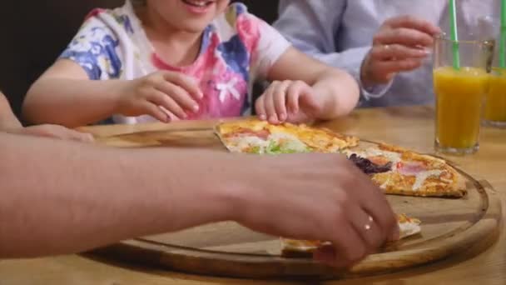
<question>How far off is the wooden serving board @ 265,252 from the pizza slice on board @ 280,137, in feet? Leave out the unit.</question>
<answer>1.2</answer>
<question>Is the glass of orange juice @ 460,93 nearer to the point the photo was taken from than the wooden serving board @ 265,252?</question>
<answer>nope</answer>
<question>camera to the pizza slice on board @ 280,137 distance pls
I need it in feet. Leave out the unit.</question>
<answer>4.5</answer>
